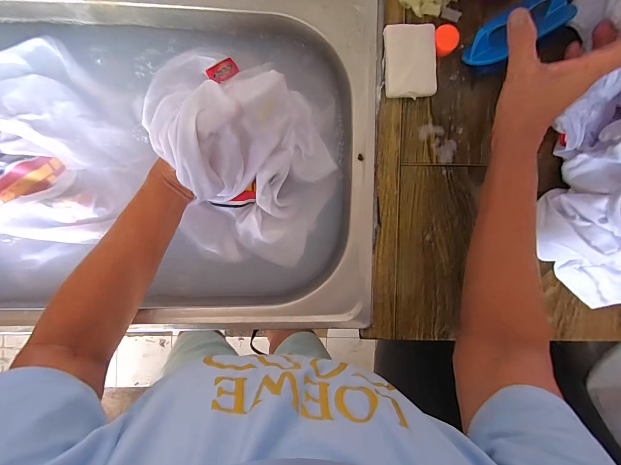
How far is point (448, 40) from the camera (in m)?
0.364
